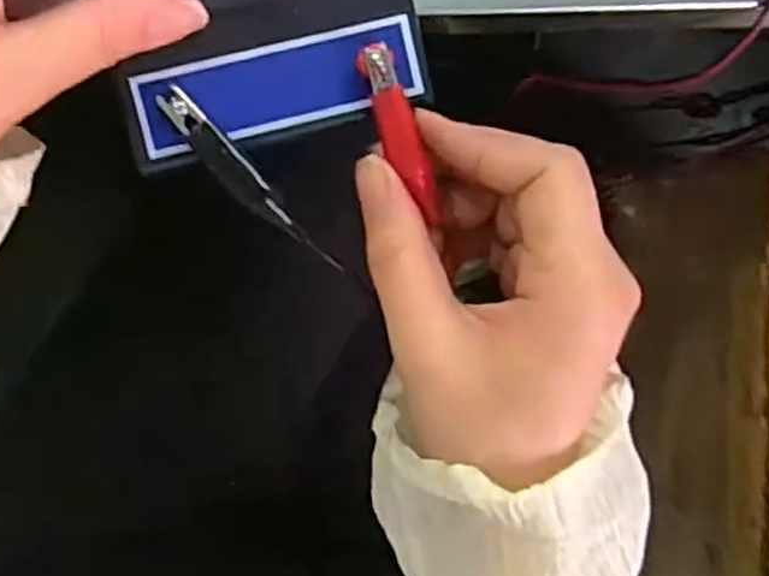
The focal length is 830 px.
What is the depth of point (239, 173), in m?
0.242
